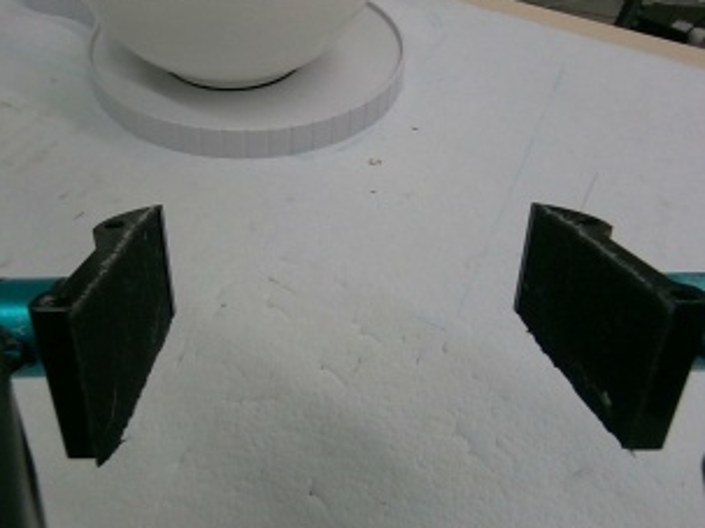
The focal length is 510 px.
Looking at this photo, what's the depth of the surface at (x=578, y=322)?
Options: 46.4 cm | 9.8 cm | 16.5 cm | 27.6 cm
9.8 cm
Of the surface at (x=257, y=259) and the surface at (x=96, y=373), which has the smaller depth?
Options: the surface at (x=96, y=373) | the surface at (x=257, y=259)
the surface at (x=96, y=373)
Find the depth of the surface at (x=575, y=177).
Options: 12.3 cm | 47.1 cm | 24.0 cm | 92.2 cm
24.0 cm
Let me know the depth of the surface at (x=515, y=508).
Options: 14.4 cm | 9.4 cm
14.4 cm
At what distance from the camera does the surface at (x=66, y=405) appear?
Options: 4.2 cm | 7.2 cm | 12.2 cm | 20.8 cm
7.2 cm
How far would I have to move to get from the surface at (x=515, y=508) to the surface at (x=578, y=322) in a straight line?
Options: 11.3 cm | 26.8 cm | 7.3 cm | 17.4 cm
7.3 cm
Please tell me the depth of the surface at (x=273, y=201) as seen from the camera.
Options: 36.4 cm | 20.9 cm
20.9 cm
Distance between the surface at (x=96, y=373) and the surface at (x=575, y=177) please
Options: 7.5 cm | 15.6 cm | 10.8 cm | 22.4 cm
22.4 cm
